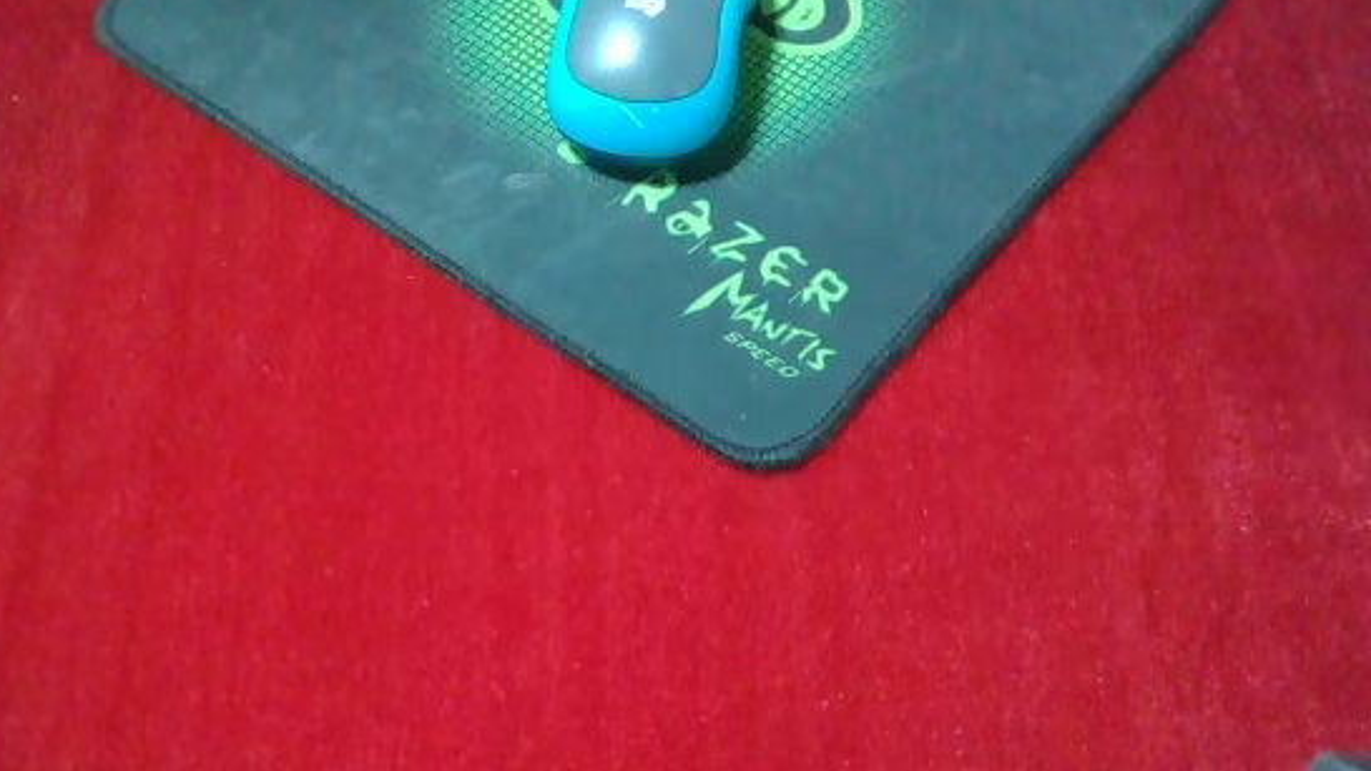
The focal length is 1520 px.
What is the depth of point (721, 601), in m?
0.379
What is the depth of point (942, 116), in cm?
45.5
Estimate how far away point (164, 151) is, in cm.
45.7
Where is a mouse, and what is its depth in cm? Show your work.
Position in the image: (649, 46)
Edge pixels: (555, 18), (739, 59)
Size in pixels = √((739 − 555)² + (59 − 18)²) = 189 px
True size ≈ 5.4 cm
Depth = focal length × true size / size in pixels = 1520 × 5.4 / 189 = 43.4 cm
